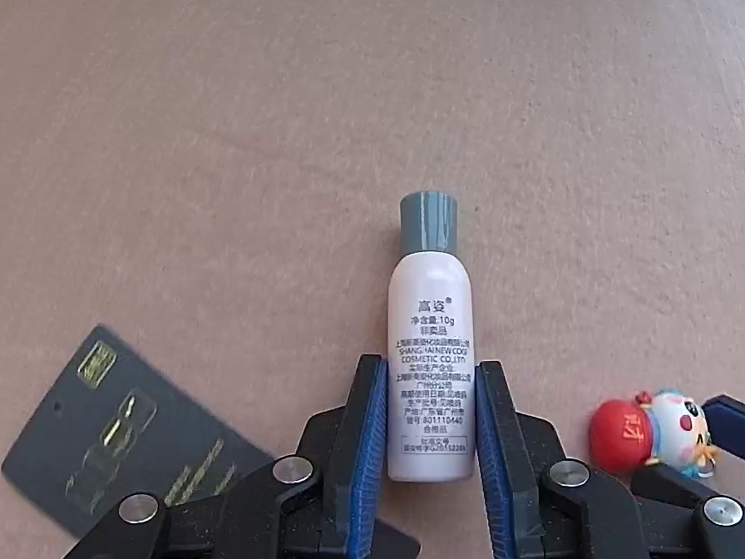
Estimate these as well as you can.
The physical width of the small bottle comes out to 0.8 in.
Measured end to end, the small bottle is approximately 2.9 in.
